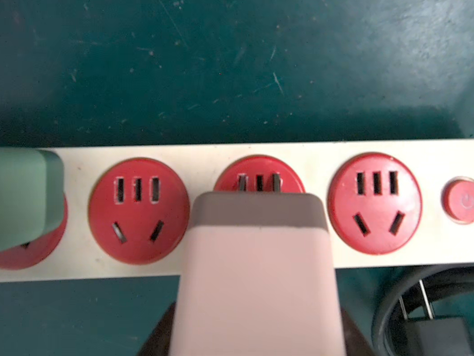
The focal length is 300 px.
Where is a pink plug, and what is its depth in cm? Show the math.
Location: (254, 285)
Edges: (178, 292), (337, 294)
Span in the image = sqrt((337 - 178)^2 + (294 - 292)^2) = 159 px
True span: about 4.0 cm
Distance from the camera = focal length * true span / span in the image = 300 * 4.0 / 159 = 7.5 cm
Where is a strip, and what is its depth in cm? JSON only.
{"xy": [438, 168], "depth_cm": 13.0}
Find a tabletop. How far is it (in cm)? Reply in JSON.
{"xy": [252, 6], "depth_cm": 11.6}
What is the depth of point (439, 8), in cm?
12.0
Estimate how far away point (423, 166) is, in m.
0.130
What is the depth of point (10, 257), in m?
0.123
